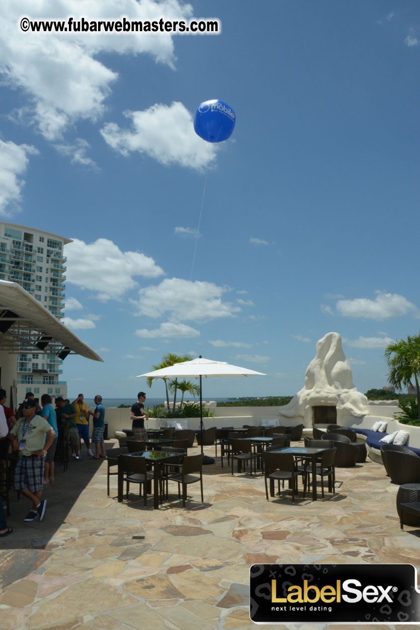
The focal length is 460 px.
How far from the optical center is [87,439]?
12.2 m

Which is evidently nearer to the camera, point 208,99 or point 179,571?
point 179,571

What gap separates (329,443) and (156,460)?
15.2ft

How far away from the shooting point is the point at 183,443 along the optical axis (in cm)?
945

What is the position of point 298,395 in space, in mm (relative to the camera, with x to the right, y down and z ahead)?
(3882, 3549, 20281)

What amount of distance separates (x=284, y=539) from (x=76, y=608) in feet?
8.26

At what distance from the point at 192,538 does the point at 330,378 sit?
16.5m

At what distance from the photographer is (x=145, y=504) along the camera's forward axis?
6883mm

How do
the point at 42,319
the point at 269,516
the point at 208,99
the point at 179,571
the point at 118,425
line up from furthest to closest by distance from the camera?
the point at 118,425
the point at 208,99
the point at 42,319
the point at 269,516
the point at 179,571

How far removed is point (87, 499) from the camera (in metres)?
7.34

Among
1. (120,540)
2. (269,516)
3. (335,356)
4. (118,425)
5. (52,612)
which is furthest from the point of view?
(335,356)

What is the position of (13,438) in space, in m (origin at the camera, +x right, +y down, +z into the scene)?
(-2.63, 1.65, 6.16)

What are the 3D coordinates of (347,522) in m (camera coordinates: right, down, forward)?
(1.77, 2.66, 5.89)

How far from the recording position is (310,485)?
8594 millimetres

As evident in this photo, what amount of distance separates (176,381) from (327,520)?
1344 centimetres

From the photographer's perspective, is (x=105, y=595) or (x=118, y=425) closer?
(x=105, y=595)

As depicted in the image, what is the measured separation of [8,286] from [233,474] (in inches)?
244

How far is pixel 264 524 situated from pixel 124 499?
2.63 metres

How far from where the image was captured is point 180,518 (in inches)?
245

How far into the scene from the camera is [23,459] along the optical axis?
5840 mm

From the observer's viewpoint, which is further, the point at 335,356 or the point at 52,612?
the point at 335,356

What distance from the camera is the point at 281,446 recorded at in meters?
9.32

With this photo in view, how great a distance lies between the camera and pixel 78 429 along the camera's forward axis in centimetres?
1179
